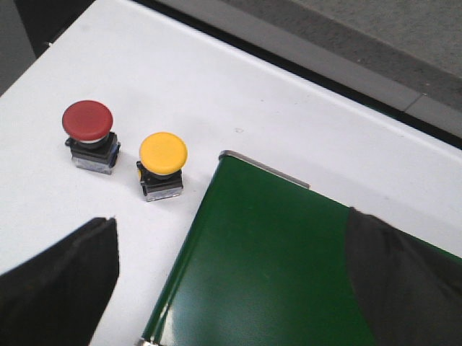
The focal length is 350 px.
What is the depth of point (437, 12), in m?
0.418
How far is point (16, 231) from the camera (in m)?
0.300
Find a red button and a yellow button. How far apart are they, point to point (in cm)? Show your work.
Red button: pixel (87, 119), depth ≈ 28.0 cm
Yellow button: pixel (162, 151), depth ≈ 28.2 cm
Gap across the image ≈ 6.4 cm
Depth gap = 28.2 - 28.0 = 0.2 cm
Distance = sqrt(gap across the image^2 + depth gap^2) = sqrt(6.4^2 + 0.2^2) = 6.4 cm
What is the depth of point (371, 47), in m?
0.383
